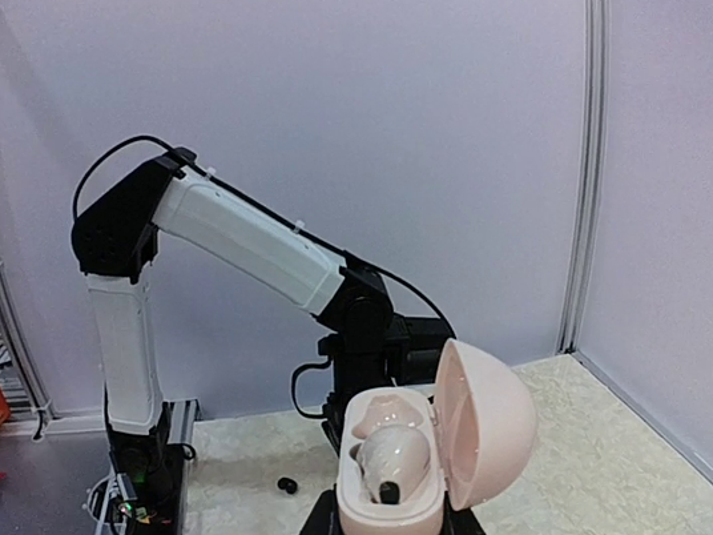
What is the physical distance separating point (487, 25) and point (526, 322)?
542 mm

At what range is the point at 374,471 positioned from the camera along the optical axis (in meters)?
0.08

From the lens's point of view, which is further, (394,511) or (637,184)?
(637,184)

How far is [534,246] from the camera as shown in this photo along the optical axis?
773 mm

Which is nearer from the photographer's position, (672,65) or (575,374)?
(672,65)

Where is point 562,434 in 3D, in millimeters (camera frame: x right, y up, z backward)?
(309, -254, -607)

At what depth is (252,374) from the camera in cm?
74.7

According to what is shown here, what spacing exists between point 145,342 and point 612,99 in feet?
2.57

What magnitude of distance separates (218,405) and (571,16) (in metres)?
0.91

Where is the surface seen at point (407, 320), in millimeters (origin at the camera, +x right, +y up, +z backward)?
(54, -56, -477)

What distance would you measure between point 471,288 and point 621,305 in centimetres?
27.6

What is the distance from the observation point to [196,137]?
0.59 meters

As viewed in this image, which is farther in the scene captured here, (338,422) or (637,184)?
(637,184)

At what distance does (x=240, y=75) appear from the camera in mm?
574

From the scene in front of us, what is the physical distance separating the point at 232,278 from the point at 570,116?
62.5 cm

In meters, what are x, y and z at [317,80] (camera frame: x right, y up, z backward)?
(-0.057, 0.262, -0.600)

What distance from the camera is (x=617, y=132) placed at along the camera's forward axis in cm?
65.8

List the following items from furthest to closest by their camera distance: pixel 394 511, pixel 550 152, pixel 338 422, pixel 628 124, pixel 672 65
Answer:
pixel 550 152
pixel 628 124
pixel 672 65
pixel 338 422
pixel 394 511

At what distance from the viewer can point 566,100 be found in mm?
685

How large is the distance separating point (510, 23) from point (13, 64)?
2.482ft

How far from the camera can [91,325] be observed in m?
0.65

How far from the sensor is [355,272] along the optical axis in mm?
429

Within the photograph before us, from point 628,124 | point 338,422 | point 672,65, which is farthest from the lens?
point 628,124
